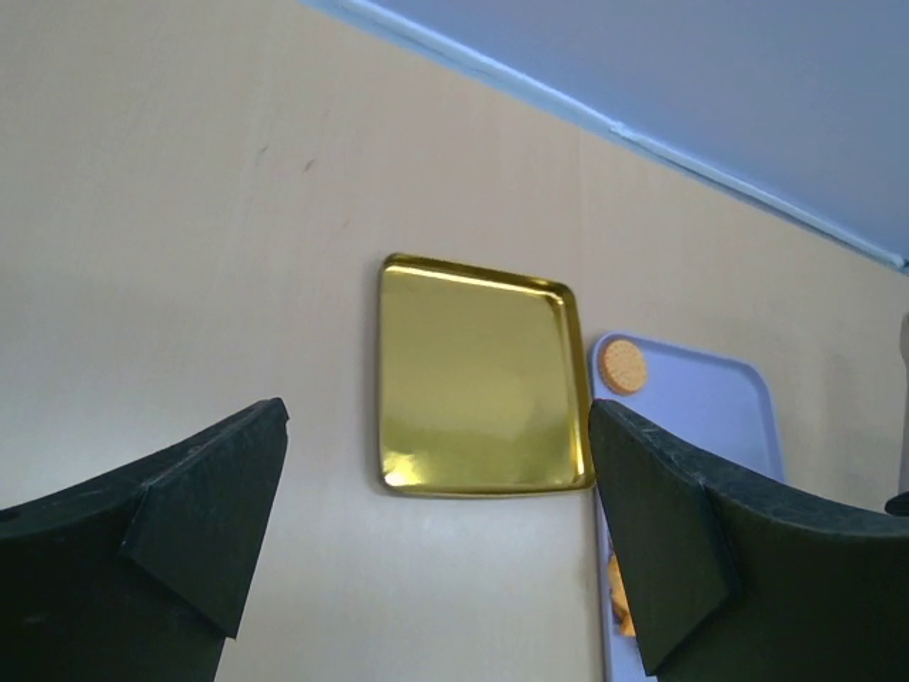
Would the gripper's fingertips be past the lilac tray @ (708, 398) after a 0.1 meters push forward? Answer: No.
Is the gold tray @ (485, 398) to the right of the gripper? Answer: Yes.
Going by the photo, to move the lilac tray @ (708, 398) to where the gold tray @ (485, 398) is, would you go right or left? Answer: left
